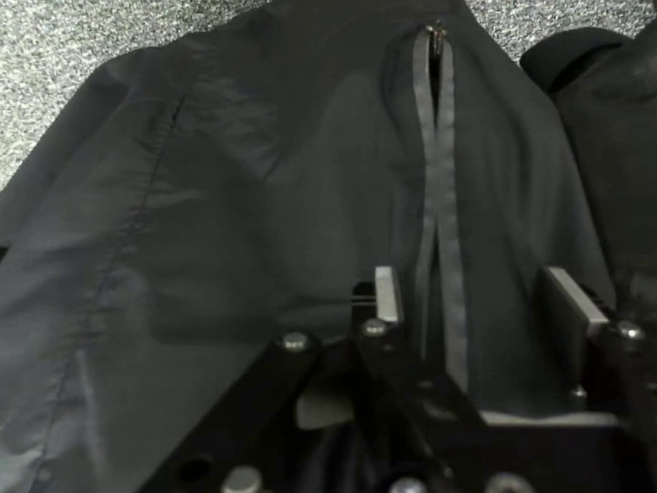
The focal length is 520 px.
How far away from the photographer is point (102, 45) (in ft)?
2.816

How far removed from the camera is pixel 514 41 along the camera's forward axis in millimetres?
743

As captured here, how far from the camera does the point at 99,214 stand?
0.209 meters

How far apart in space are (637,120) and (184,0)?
777mm

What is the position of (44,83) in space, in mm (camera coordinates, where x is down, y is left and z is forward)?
(-278, 481, 909)

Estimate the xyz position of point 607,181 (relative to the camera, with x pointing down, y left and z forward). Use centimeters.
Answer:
(-2.4, -10.3, 18.2)

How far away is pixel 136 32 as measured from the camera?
0.840 m

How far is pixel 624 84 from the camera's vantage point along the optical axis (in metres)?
0.191

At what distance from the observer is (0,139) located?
0.975m

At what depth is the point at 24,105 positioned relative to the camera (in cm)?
93.5

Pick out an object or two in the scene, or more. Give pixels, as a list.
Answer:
- dark jacket (284,162)
- zipper (447,222)

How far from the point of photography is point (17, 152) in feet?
3.215
